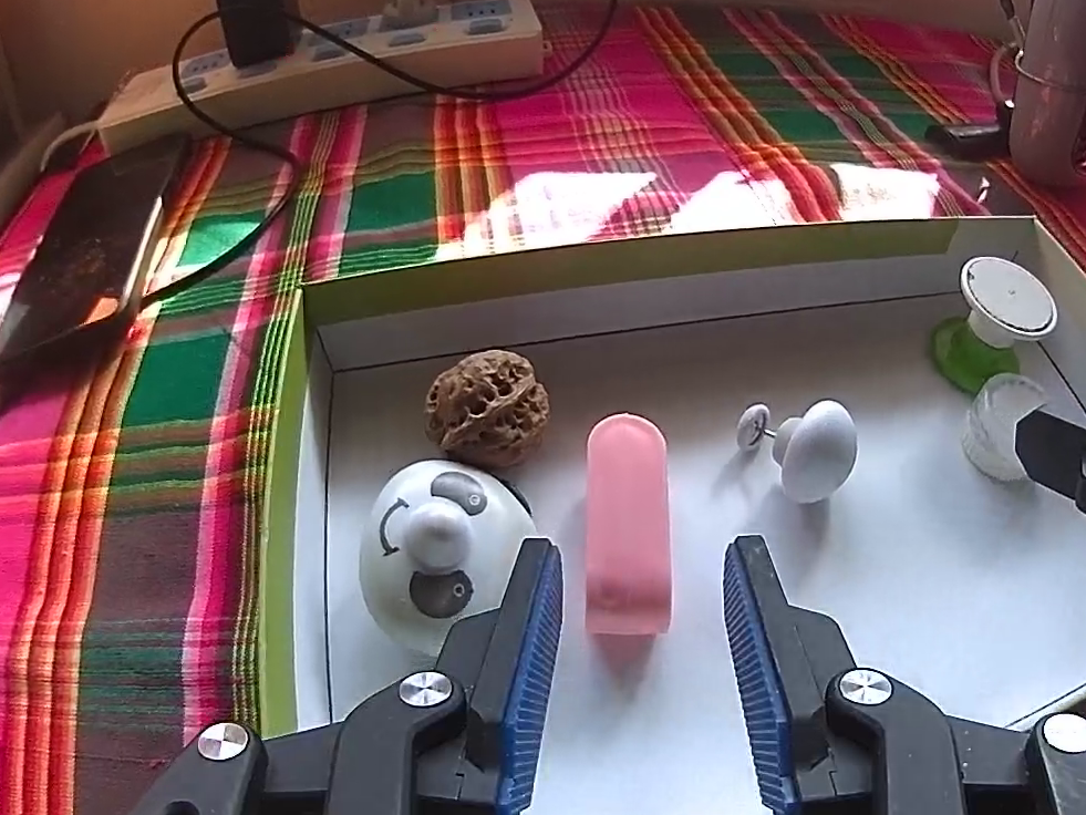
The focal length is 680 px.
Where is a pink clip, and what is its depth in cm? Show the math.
Pixel: (630, 540)
Edge pixels: (628, 414), (628, 635)
Span in the image = 635 - 414 = 221 px
True span ≈ 4.9 cm
Distance = focal length × true span / span in the image = 680 × 4.9 / 221 = 15.1 cm
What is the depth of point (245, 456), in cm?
17.0
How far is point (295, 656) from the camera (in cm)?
11.6
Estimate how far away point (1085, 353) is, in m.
0.196
